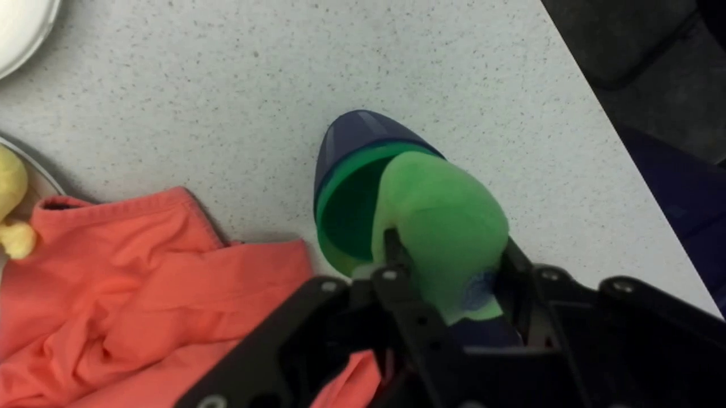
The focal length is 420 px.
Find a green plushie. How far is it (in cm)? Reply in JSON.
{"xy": [442, 211], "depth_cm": 15.1}
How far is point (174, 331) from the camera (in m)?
0.257
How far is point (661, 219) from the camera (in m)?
0.379
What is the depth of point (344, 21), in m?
0.241
